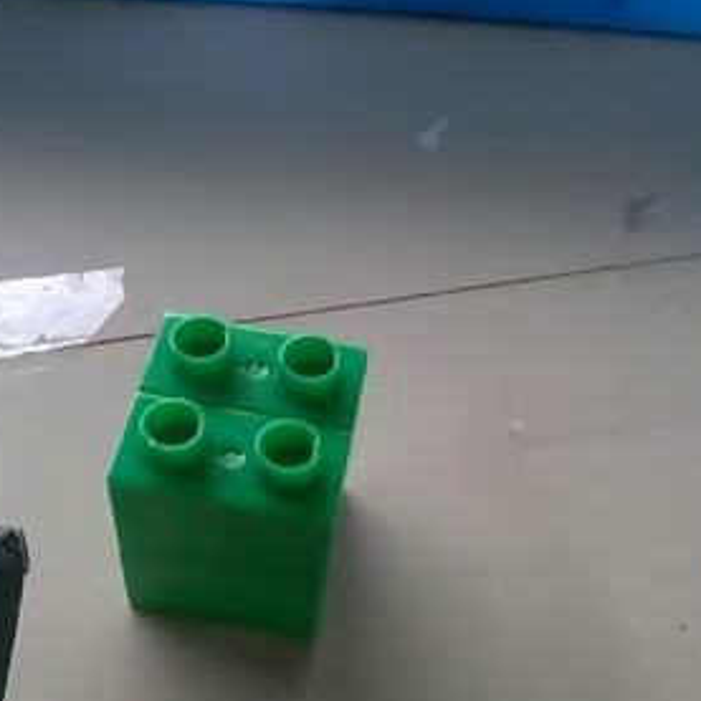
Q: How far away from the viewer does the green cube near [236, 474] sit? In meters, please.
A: ~0.124 meters
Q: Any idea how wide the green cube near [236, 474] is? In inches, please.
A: ~1.1 inches
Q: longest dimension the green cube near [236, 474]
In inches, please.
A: ~1.8 inches
